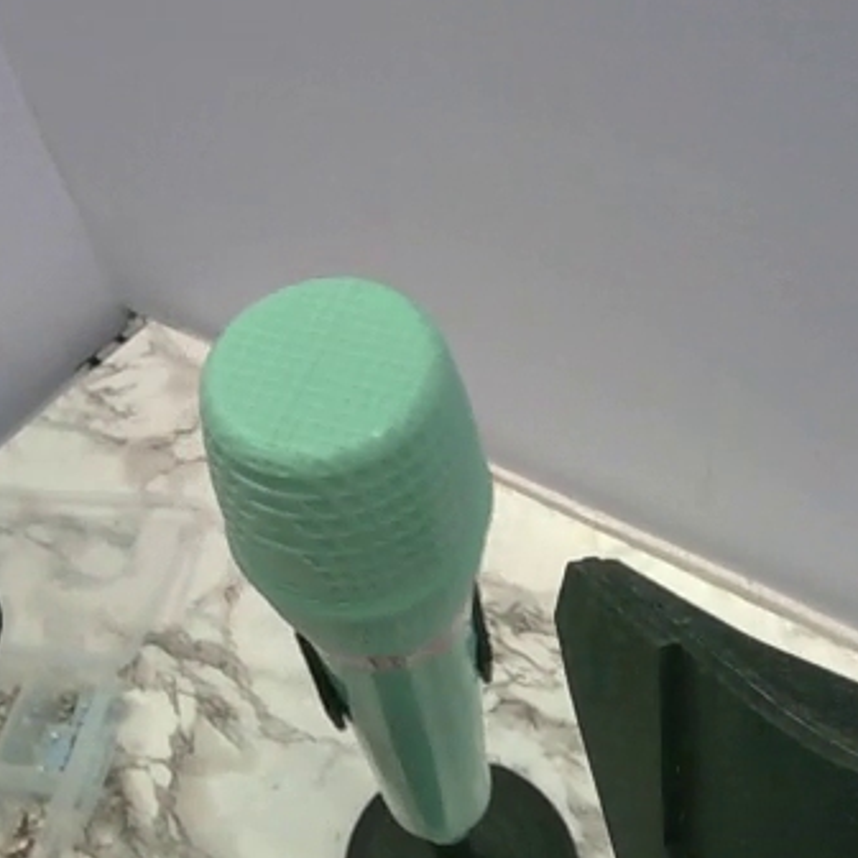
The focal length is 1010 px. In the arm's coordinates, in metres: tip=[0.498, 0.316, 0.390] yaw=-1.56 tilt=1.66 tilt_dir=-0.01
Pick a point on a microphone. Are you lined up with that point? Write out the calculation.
Microphone: pixel (346, 455)
Where the gripper would land if it went straight down: (274, 587)
Error right in the image ≈ 0.015 m
Error up in the image ≈ 0.001 m
Image right, in the arm's axes = (cos(yaw), sin(yaw)) = (cos(-1.56), sin(-1.56)) = (0.011, -1.000)
Image up, in the arm's axes = (-sin(yaw), cos(yaw)) = (1.000, 0.011)
Move = error right × image right + error up × image up = 0.015 × (0.011, -1.000) + 0.001 × (1.000, 0.011) = (0.001, -0.015) m
Target = tip + move = (0.498, 0.316) + (0.001, -0.015) = (0.499, 0.301) m
Distance to move = √(0.001² + (-0.015)²) = 0.015 m
Lined up (within 0.02 m)? 0.015 < 0.02, so yes
